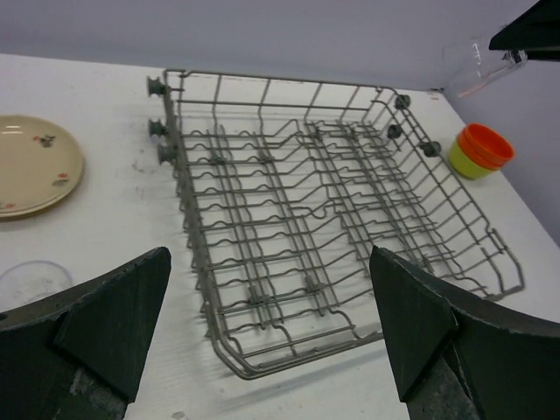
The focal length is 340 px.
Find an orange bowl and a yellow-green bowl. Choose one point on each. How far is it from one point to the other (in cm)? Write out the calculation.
Orange bowl: pixel (467, 149), depth: about 70.0 cm
Yellow-green bowl: pixel (464, 165), depth: about 72.0 cm
Gap across the image: about 3.2 cm
Depth gap = 72.0 - 70.0 = 2.0 cm
Straight-line distance = sqrt(gap across the image^2 + depth gap^2) = sqrt(3.2^2 + 2.0^2) = 3.8 cm
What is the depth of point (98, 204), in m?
0.44
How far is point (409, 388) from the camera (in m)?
0.10
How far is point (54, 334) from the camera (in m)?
0.07
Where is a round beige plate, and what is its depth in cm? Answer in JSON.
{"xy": [41, 157], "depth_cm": 43.1}
